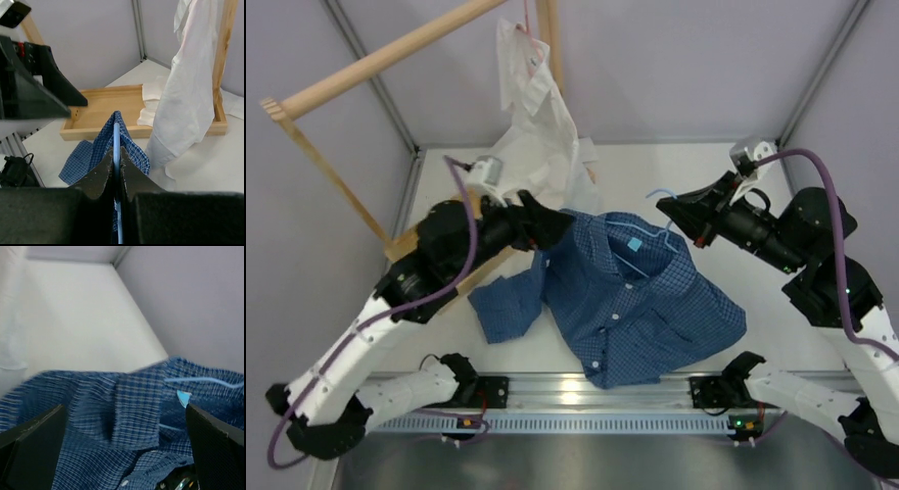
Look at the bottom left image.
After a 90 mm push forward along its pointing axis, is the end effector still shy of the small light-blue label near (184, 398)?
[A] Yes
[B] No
B
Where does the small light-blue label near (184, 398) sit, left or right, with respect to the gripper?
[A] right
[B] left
A
